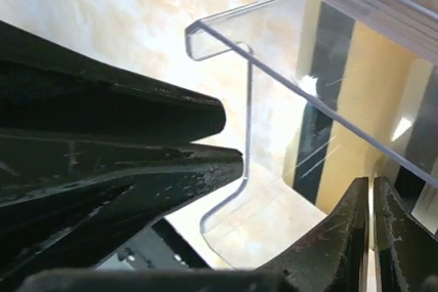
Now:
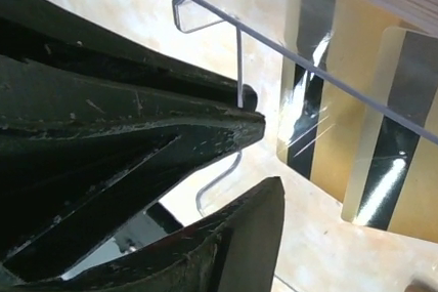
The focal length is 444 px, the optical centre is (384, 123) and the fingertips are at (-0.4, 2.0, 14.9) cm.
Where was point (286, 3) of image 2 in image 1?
[300, 33]
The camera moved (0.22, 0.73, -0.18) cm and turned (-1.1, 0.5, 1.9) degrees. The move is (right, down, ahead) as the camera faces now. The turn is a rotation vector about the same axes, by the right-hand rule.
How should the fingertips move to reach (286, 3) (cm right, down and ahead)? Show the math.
In image 1: (300, 33)
Lens distortion: small
With the camera's turn undone = (300, 33) rotated by (1.1, -0.5, -1.9) degrees = (293, 27)
Parallax in y = 27 - 3 = 24 px
Pixels from centre = 27 - 123 = -96 px
Depth = (focal length * move down - pixels from centre * move ahead) / parallax = (444 * 0.73 - (-96) * (-0.18)) / 24 = (324.12 - 17.28) / 24 = 306.84 / 24 = 12.8 cm
Right of the camera = (x - centre x) * depth / focal length = (286 - 384) * 12.8 / 444 = -2.8 cm
Down from the camera = (y - centre y) * depth / focal length = (3 - 123) * 12.8 / 444 = -3.5 cm
From the fingertips = (right, down, depth) - fingertips = (-2.8, -3.5, 12.8) - (-0.4, 2.0, 14.9) = (-2.4, -5.5, -2.1) cm
If I closed now, would that point be between the fingertips? no
